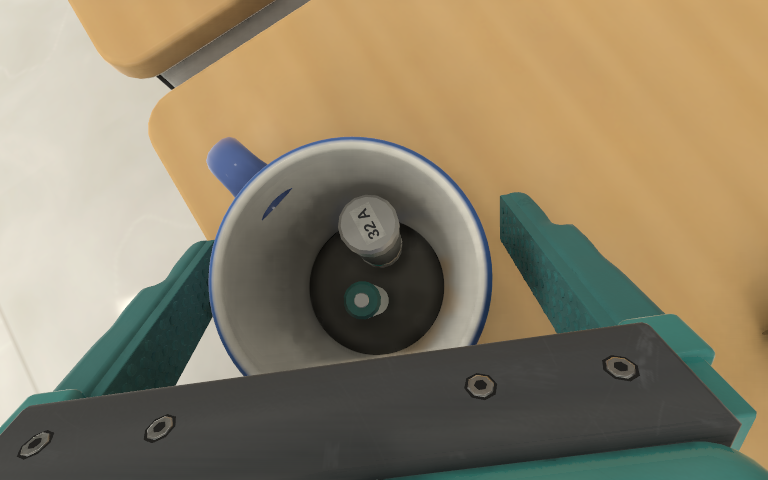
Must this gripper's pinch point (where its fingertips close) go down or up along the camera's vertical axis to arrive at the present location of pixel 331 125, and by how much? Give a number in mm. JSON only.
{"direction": "up", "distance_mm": 64}

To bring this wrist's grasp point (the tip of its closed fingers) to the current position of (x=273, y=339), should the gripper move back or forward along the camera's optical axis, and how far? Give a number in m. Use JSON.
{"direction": "back", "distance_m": 0.024}

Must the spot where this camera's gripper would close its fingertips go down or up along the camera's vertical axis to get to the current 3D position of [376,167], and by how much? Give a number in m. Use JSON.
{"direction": "up", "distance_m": 0.023}

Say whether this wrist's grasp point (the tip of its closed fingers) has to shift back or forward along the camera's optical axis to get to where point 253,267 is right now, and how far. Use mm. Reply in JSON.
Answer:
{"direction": "back", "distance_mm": 23}

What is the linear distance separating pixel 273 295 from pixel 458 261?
0.232ft

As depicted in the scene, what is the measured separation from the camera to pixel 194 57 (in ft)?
0.856

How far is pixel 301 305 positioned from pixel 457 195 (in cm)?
10.1

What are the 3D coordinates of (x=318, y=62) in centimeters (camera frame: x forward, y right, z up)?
(22.2, -3.8, 10.4)

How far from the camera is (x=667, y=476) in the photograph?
4.3cm

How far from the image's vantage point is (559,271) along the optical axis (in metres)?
0.099

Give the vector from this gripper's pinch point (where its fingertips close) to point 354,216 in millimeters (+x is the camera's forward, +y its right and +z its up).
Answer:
(-14, -1, 8)

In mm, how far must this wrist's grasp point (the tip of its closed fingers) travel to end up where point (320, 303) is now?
57

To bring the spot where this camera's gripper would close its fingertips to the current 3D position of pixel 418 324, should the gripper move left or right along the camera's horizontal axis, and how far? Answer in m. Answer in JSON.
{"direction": "right", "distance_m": 0.027}

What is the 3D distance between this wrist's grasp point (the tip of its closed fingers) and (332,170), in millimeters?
35

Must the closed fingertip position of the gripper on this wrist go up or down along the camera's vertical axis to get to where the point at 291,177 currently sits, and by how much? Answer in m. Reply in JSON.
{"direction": "up", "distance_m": 0.019}

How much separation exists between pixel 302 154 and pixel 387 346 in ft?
0.364

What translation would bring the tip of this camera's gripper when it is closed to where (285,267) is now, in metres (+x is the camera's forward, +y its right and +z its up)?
(0.006, -0.031, -0.012)

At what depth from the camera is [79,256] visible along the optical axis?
101.8cm

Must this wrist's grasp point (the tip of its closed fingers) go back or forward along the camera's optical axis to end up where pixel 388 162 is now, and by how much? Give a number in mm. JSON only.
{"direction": "back", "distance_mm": 36}

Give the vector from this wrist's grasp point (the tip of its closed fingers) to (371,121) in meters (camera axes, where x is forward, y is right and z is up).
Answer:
(0.062, 0.003, 0.066)
